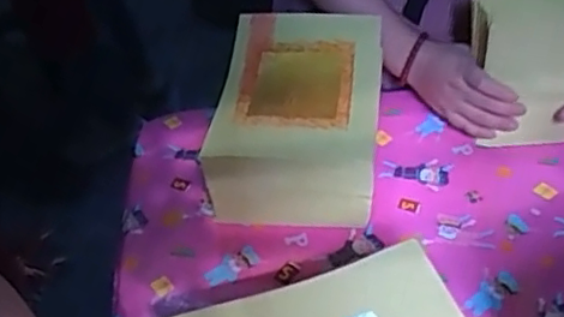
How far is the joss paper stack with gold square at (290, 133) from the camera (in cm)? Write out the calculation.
Edges: (290, 13), (290, 226)
Real span ≈ 23.1 cm
Span in the image = 226 - 13 = 213 px
Focal length ≈ 750 px
Distance from the camera = focal length × real span / span in the image = 750 × 23.1 / 213 = 81.3 cm
